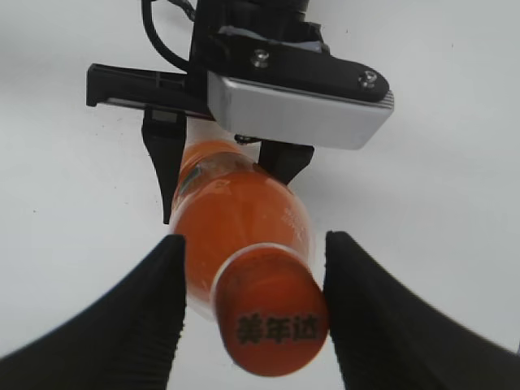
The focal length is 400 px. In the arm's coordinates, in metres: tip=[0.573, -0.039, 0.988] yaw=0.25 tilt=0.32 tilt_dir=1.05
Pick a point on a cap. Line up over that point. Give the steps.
Cap: at (270, 322)
Where the gripper would land: (258, 264)
Gap right in the picture ≈ -0.001 m
Gap up in the picture ≈ -0.007 m
Picture right, in the arm's axes = (cos(yaw), sin(yaw)) = (cos(0.25), sin(0.25)) = (0.969, 0.247)
Picture up, in the arm's axes = (-sin(yaw), cos(yaw)) = (-0.247, 0.969)
Move = gap right × picture right + gap up × picture up = -0.001 × (0.969, 0.247) + (-0.007) × (-0.247, 0.969) = (0.001, -0.007) m
Goal = tip + move = (0.573, -0.039) + (0.001, -0.007) = (0.574, -0.046) m
Distance to move = √(0.001² + (-0.007)²) = 0.007 m
Lined up before moving (within 0.02 m)? 0.007 < 0.02, so yes
